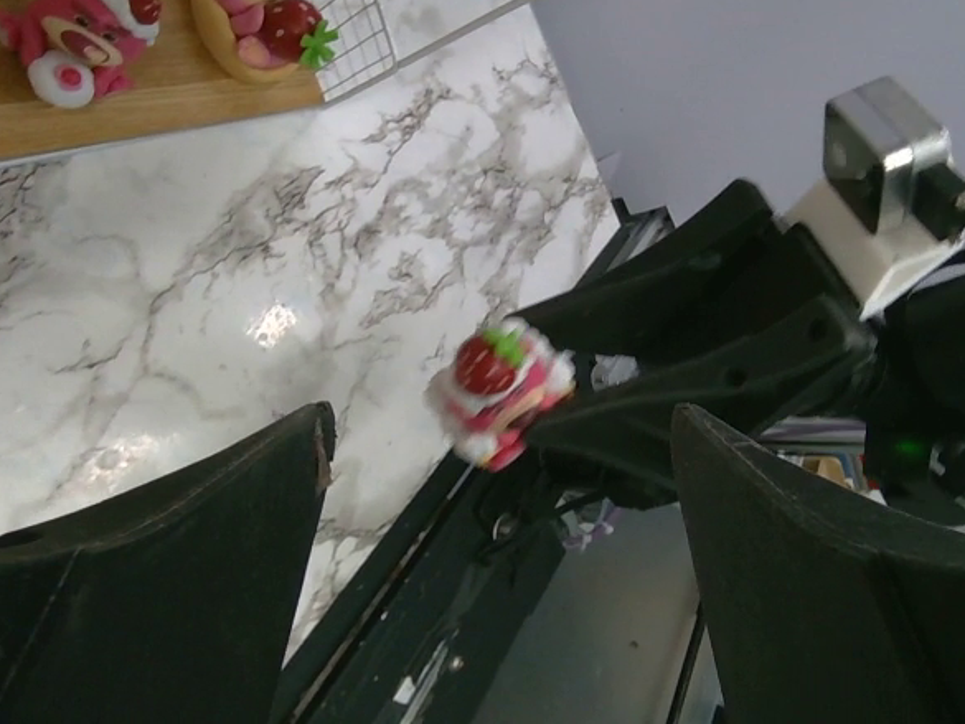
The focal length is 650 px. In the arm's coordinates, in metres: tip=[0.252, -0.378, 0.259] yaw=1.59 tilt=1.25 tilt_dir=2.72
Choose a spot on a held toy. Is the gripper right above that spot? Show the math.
Held toy: pixel (498, 391)
Going straight down, the gripper lands at: (106, 428)
Offset right in the image ~ 0.046 m
Offset up in the image ~ 0.010 m
Image right, in the arm's axes = (cos(yaw), sin(yaw)) = (cos(1.59), sin(1.59)) = (-0.019, 1.000)
Image up, in the arm's axes = (-sin(yaw), cos(yaw)) = (-1.000, -0.019)
Move = offset right * image right + offset up * image up = 0.046 * (-0.019, 1.000) + 0.010 * (-1.000, -0.019) = (-0.011, 0.046) m
New position = tip + move = (0.252, -0.378) + (-0.011, 0.046) = (0.241, -0.332) m
Distance to move = sqrt((-0.011)**2 + 0.046**2) = 0.047 m
Lined up (within 0.02 m)? 0.047 >= 0.02, so no
